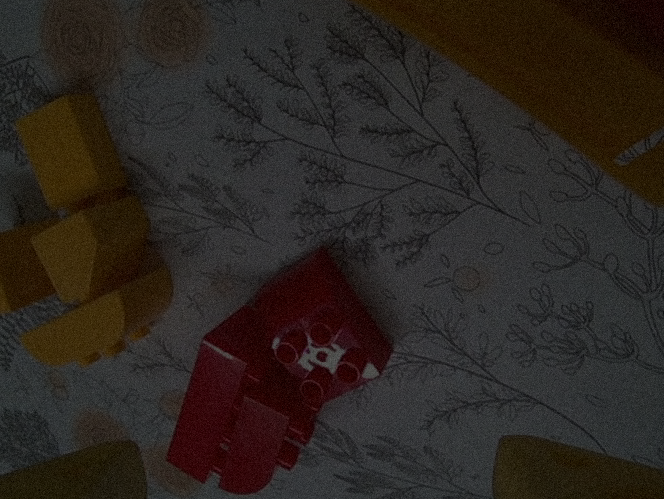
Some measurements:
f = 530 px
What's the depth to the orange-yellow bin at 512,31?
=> 12 cm
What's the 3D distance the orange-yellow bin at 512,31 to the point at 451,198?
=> 6 cm
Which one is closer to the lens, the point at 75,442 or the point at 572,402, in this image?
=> the point at 572,402
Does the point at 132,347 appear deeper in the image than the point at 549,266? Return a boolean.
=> true
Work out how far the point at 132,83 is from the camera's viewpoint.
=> 20 cm
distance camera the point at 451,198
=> 18 cm
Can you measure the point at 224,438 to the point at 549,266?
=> 13 cm
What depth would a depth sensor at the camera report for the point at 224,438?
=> 20 cm
